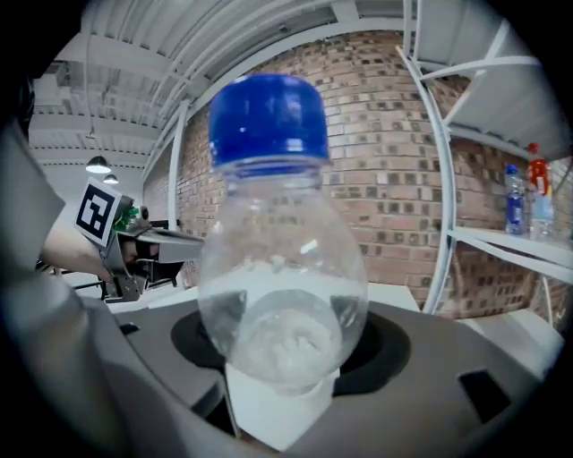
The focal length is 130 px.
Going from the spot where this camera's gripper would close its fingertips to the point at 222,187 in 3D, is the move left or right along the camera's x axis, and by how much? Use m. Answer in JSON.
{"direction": "left", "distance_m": 0.496}

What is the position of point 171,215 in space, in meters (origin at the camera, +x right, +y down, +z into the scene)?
(-1.314, -0.120, 1.268)

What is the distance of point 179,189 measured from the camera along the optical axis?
58.06 inches

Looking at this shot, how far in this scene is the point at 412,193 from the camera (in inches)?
16.70

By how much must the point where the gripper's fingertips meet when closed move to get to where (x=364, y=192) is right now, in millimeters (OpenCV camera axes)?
(337, -193, 415)

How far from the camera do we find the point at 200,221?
119.2 cm

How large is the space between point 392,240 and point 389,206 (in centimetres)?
14.1

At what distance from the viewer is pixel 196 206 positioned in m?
1.23

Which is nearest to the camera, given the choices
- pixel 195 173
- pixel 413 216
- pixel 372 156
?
pixel 413 216

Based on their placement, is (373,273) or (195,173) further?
(195,173)

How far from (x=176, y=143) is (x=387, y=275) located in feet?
7.28

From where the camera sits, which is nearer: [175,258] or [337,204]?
[175,258]

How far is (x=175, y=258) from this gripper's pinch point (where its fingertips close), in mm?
147

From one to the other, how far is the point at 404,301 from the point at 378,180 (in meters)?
0.49

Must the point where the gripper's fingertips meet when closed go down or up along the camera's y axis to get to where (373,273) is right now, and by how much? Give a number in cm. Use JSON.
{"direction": "down", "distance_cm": 15.7}

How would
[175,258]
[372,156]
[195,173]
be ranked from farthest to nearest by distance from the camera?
1. [195,173]
2. [372,156]
3. [175,258]

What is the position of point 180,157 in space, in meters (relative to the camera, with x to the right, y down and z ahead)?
(-1.460, -0.930, 1.460)

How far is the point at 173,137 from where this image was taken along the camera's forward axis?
173.4 cm

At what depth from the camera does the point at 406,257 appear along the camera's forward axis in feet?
1.47

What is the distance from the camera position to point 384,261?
497mm

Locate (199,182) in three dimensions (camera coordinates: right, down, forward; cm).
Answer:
(-87.0, -43.4, 117.6)

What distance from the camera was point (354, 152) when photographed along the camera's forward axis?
52.3 centimetres

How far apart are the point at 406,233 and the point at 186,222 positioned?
1.92m

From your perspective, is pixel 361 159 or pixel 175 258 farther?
pixel 361 159

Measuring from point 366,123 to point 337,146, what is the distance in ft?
0.59

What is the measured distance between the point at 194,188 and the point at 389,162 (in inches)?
63.00

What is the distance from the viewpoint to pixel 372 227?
0.52m
